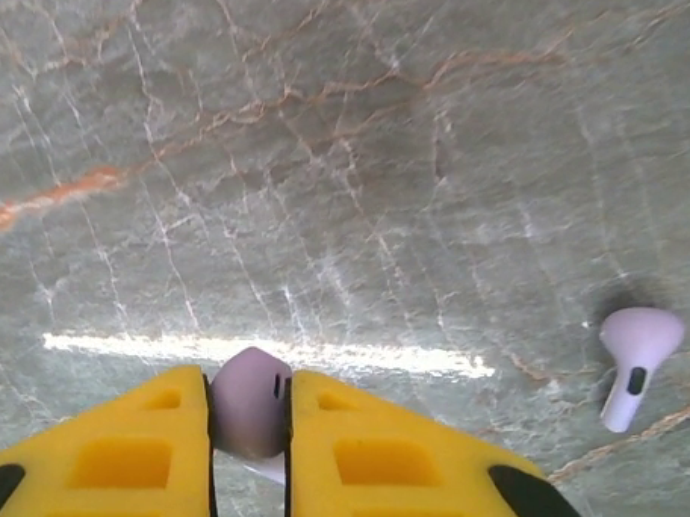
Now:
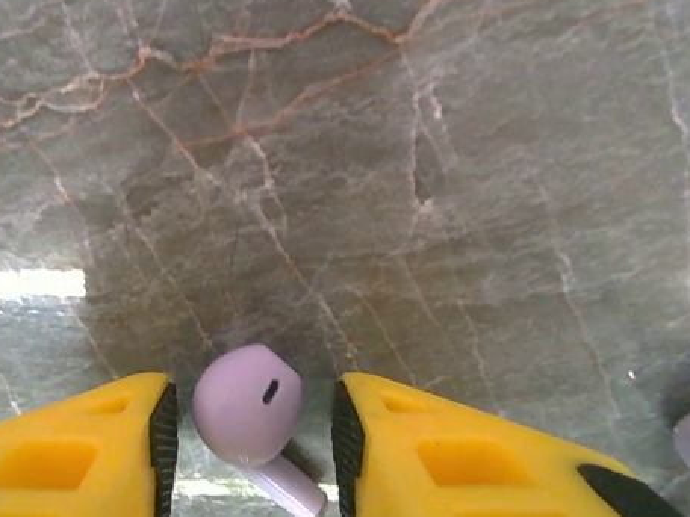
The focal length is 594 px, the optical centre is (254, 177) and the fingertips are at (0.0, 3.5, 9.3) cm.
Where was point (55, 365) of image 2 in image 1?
[216, 276]
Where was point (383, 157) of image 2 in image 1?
[418, 152]
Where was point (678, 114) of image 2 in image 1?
[585, 130]
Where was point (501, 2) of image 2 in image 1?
[482, 67]
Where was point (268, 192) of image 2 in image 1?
[352, 171]
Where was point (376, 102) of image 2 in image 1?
[413, 120]
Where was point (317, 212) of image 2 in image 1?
[379, 183]
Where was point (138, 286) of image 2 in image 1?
[272, 226]
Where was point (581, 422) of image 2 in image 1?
[544, 327]
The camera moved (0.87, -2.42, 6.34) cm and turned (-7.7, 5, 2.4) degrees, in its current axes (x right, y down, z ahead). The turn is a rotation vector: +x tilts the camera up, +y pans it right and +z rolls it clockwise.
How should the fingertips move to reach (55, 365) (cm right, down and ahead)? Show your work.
Same point in image 1: (216, 276)
Lens distortion: small
Corrected for the turn = (216, 276) rotated by (7.7, -5, -2.4) degrees = (167, 198)
Parallax in y = 198 − 365 = -167 px
Pixels from centre = 198 − 177 = 21 px
Depth = (focal length × move down − pixels from centre × move ahead) ÷ parallax = (594 × (-2.42) − 21 × 6.34) ÷ (-167) = (-1437.48 − 133.14) ÷ (-167) = -1570.62 ÷ (-167) = 9.4 cm
Right of the camera = (x − centre x) × depth ÷ focal length = (55 − 254) × 9.4 ÷ 594 = -3.1 cm
Down from the camera = (y − centre y) × depth ÷ focal length = (365 − 177) × 9.4 ÷ 594 = 3.0 cm
Offset = (right, down, depth) − fingertips = (-3.1, 3.0, 9.4) − (0.0, 3.5, 9.3) = (-3.1, -0.5, 0.1) cm
Between the fingers? maybe
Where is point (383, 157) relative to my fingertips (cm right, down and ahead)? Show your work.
Same point in image 1: (418, 152)
Lens distortion: small
Corrected for the turn = (418, 152) rotated by (7.7, -5, -2.4) degrees = (363, 67)
Parallax in y = 67 − 157 = -90 px
Pixels from centre = 67 − 177 = -110 px
Depth = (focal length × move down − pixels from centre × move ahead) ÷ parallax = (594 × (-2.42) − (-110) × 6.34) ÷ (-90) = (-1437.48 − (-697.4)) ÷ (-90) = -740.08 ÷ (-90) = 8.2 cm
Right of the camera = (x − centre x) × depth ÷ focal length = (383 − 254) × 8.2 ÷ 594 = 1.8 cm
Down from the camera = (y − centre y) × depth ÷ focal length = (157 − 177) × 8.2 ÷ 594 = -0.3 cm
Offset = (right, down, depth) − fingertips = (1.8, -0.3, 8.2) − (0.0, 3.5, 9.3) = (1.8, -3.8, -1.1) cm
Between the fingers? no
